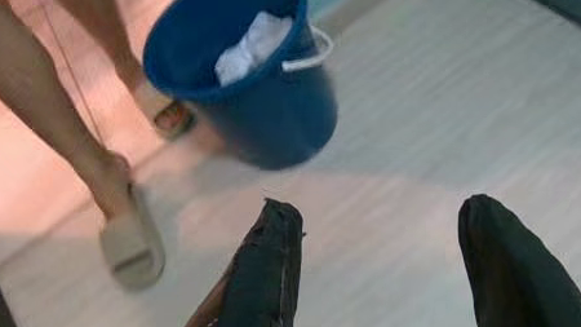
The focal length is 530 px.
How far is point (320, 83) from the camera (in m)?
0.906
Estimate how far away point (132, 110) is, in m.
1.200
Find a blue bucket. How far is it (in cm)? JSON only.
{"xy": [274, 118], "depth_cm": 86.6}
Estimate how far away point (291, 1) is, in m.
0.875
